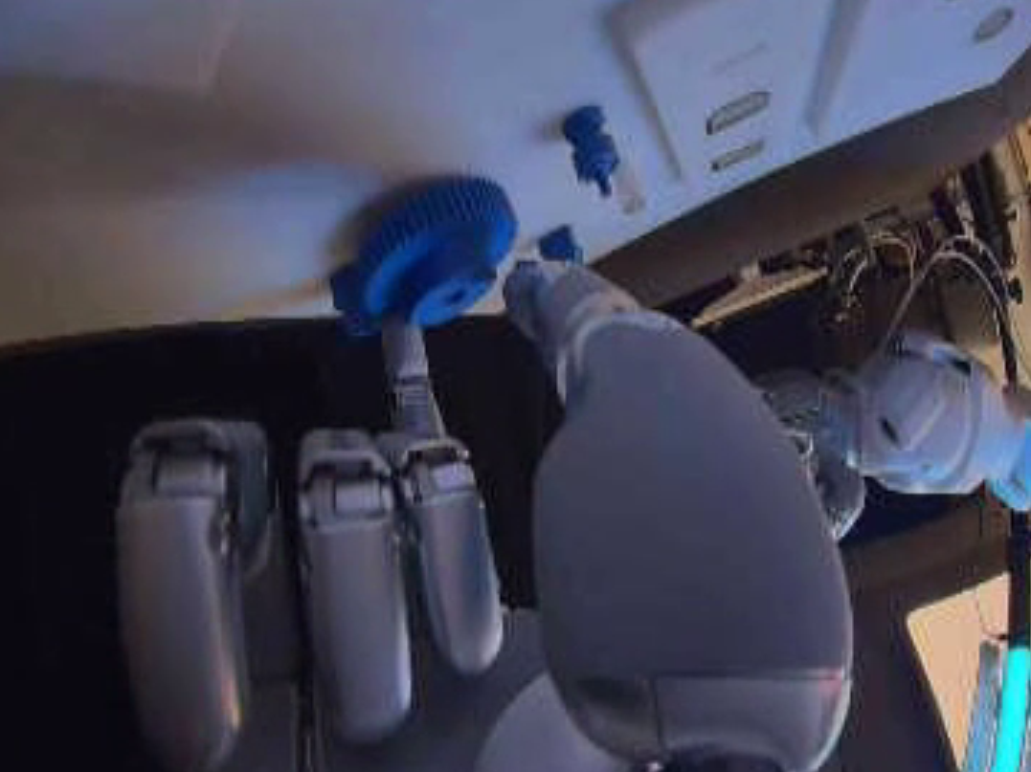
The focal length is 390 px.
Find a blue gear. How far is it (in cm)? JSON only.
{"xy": [435, 251], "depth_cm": 12.5}
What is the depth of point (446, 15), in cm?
6.0
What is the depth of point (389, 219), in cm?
11.8
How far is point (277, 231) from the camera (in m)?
0.10
